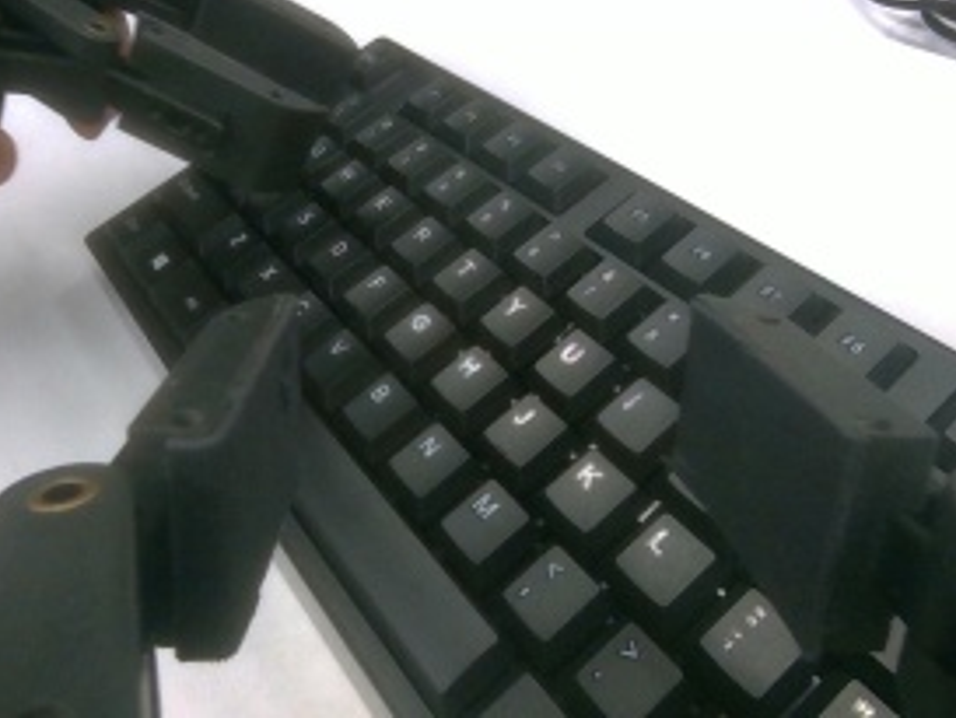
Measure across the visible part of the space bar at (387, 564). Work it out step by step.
Physical size ≈ 1.7 cm
Endpoints: (349, 594), (419, 541)
Apparent size = √((419 - 349)² + (594 - 541)²) = 88 px
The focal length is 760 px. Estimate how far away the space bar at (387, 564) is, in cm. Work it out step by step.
Distance = focal length × physical size / apparent size = 760 × 1.7 / 88 = 14.7 cm
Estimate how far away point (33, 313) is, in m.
0.253
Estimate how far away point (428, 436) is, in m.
0.166
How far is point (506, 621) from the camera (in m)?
0.141
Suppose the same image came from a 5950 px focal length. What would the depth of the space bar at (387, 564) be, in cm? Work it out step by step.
Distance = focal length × physical size / apparent size = 5950 × 1.7 / 88 = 114.9 cm
